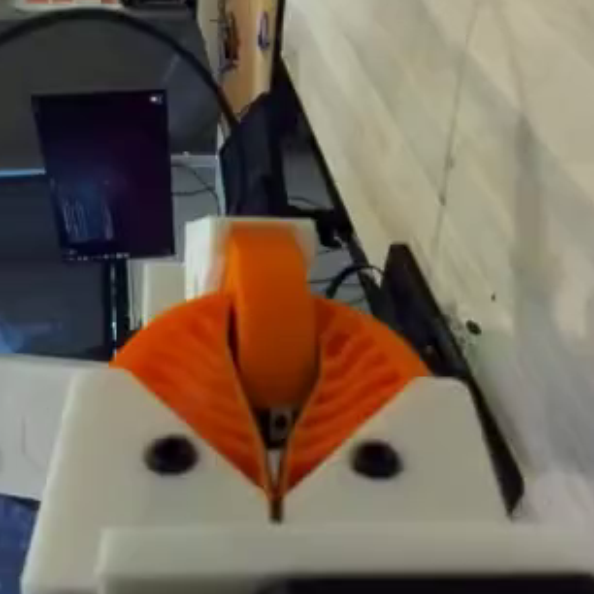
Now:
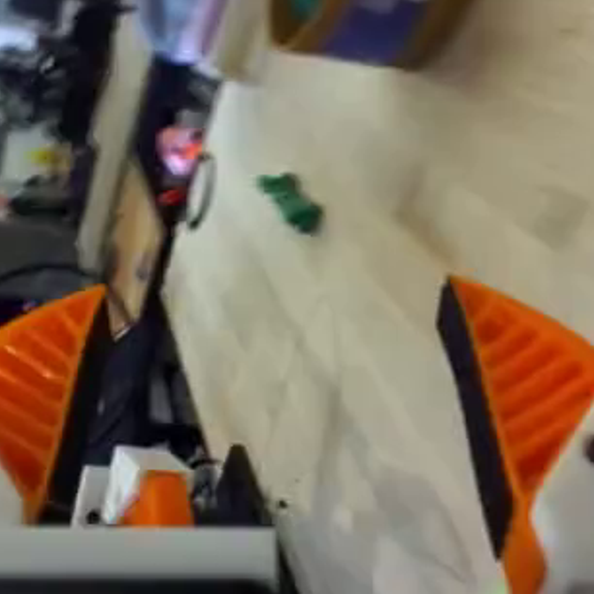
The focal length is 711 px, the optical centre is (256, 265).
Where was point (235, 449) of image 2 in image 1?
[396, 249]
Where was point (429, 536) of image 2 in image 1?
out of view
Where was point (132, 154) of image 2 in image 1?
out of view
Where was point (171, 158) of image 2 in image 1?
out of view
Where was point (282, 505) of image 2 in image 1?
[472, 329]
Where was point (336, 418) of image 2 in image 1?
[558, 199]
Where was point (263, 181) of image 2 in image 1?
out of view
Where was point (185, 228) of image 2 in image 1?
out of view
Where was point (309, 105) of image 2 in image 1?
out of view
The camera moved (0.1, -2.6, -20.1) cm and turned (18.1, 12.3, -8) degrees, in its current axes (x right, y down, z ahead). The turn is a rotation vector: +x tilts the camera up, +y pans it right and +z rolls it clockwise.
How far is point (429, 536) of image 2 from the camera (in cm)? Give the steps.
Match in image 1: out of view, so can't triangulate
Depth ≈ 41.4 cm
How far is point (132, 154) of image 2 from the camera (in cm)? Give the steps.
Match in image 1: out of view, so can't triangulate
Depth ≈ 205.7 cm
